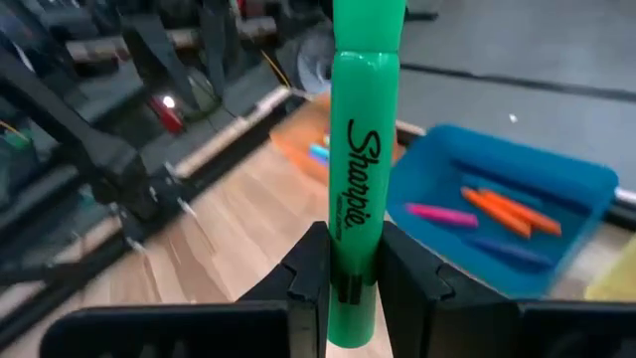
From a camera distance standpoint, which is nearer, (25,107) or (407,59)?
(25,107)

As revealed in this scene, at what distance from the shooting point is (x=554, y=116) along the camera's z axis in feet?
4.859

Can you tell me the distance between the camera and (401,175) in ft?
1.249

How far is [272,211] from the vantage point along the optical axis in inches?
19.96

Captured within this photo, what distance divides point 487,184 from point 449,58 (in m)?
2.135

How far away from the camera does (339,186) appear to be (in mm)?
85

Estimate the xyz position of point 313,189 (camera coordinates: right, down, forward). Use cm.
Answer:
(-1.5, 1.6, 50.3)

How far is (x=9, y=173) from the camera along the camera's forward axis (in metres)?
0.925

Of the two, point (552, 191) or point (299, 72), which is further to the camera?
point (299, 72)

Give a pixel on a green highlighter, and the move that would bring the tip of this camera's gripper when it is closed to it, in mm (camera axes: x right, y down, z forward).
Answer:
(362,179), offset (-1, -18, -27)

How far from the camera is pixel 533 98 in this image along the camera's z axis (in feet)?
5.284

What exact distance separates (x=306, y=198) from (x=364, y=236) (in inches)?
16.12

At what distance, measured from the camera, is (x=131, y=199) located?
0.563 m

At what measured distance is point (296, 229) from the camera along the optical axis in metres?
0.457

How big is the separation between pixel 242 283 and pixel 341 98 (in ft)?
1.306

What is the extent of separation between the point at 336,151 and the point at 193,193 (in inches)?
23.64

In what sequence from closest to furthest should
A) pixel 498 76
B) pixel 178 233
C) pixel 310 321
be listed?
pixel 310 321 → pixel 178 233 → pixel 498 76

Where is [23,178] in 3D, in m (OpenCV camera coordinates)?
(-0.856, -0.003, 0.910)
